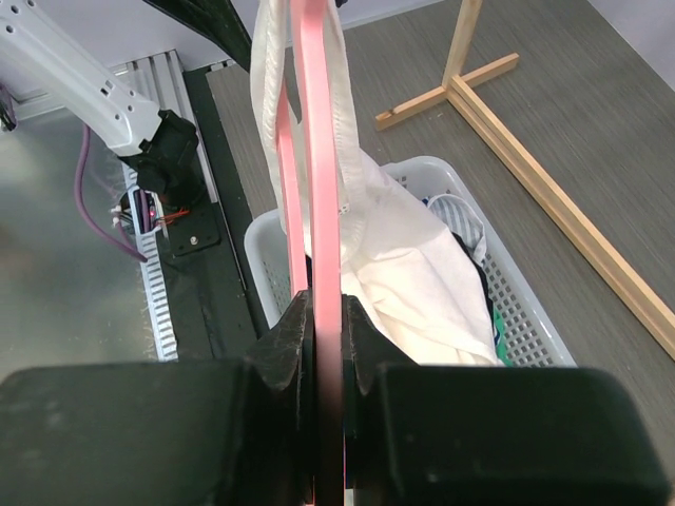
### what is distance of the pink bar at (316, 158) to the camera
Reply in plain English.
The depth of the pink bar at (316, 158) is 11.2 centimetres.

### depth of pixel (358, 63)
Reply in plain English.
Pixel (358, 63) is at a depth of 71.5 centimetres.

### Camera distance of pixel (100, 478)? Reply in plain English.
The z-distance from the camera to pixel (100, 478) is 2.9 centimetres.

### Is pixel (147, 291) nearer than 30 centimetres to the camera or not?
no

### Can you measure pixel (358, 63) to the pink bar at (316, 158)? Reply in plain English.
Pixel (358, 63) and the pink bar at (316, 158) are 67.6 centimetres apart.

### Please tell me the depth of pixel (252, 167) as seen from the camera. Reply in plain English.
Measured from the camera, pixel (252, 167) is 63.9 centimetres away.

